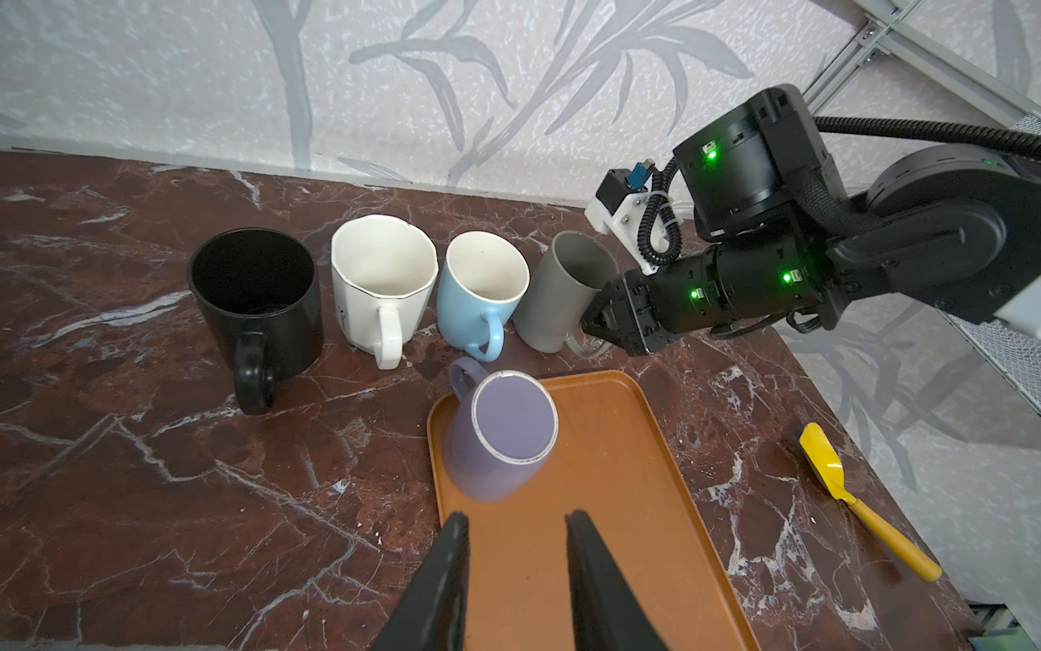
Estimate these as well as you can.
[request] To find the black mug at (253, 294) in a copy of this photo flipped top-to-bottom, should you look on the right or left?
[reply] left
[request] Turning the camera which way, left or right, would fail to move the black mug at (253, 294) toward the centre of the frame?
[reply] right
